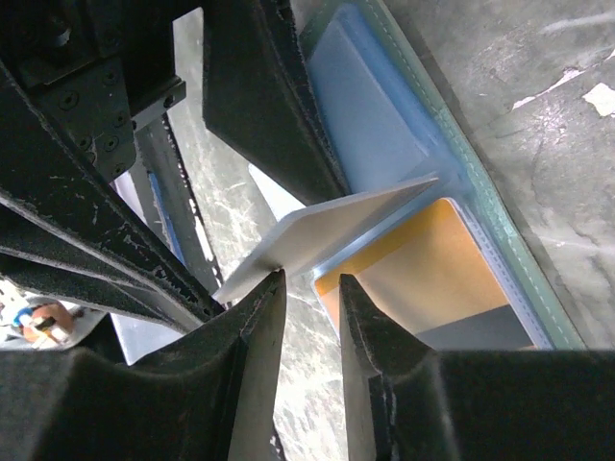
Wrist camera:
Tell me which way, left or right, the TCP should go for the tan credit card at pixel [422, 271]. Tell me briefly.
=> Measured against the claw, the tan credit card at pixel [422, 271] lies right.
